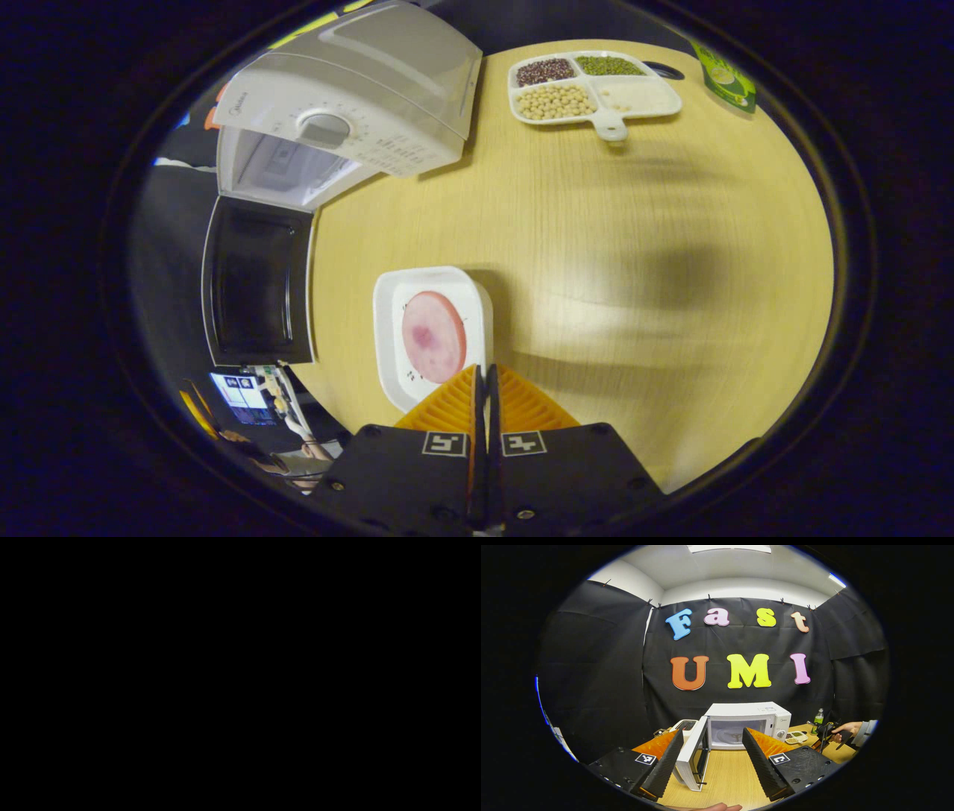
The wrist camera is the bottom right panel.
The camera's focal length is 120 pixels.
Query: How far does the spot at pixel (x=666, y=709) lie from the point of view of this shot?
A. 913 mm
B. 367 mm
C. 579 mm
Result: A. 913 mm
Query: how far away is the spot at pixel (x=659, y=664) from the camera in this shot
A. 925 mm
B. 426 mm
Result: A. 925 mm
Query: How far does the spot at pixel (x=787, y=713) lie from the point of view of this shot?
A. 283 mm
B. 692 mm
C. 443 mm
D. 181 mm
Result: C. 443 mm
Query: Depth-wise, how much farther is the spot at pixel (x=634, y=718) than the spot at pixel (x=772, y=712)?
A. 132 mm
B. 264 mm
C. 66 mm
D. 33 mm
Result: B. 264 mm
